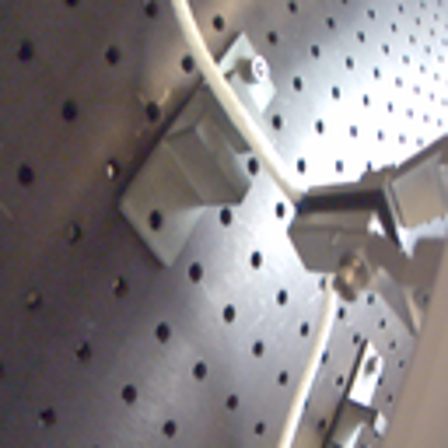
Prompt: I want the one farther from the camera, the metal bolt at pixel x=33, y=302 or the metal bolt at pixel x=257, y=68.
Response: The metal bolt at pixel x=257, y=68

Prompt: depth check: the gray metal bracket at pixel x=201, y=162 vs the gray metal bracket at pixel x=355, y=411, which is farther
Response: The gray metal bracket at pixel x=355, y=411

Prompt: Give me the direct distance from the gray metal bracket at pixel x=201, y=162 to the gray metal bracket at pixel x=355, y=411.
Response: 17.3 cm

